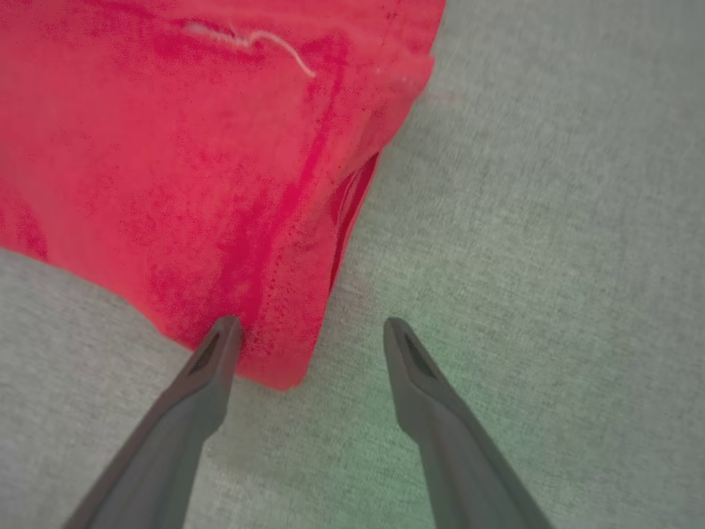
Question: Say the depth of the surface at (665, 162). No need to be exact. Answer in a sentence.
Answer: In camera coordinates, the surface at (665, 162) has a depth of 15 cm.

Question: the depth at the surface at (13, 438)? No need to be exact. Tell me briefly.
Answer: The surface at (13, 438) sits 10 cm from the camera.

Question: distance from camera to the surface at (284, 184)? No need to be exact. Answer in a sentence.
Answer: Along the camera's viewing axis, the surface at (284, 184) is 11 cm out.

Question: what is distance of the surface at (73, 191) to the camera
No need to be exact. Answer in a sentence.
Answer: The camera sees the surface at (73, 191) at a depth of 10 cm.

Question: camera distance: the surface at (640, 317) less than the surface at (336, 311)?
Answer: nope

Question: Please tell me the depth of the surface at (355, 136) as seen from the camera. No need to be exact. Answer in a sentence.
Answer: Measured from the camera, the surface at (355, 136) is 11 cm away.

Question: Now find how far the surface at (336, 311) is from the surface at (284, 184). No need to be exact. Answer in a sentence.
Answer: The estimated distance from the surface at (336, 311) to the surface at (284, 184) is 4 cm.

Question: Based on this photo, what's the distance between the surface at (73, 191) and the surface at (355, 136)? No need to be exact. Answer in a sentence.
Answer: The direct distance between the surface at (73, 191) and the surface at (355, 136) works out to 9 cm.

